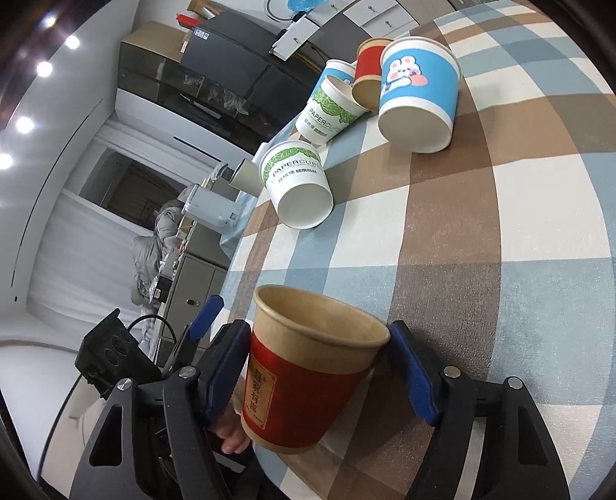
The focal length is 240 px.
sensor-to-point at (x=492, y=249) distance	10.4 centimeters
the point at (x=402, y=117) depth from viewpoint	13.6 centimeters
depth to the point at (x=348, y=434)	12.3 centimeters
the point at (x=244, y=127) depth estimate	288.0 centimeters
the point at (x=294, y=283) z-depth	24.0 centimeters
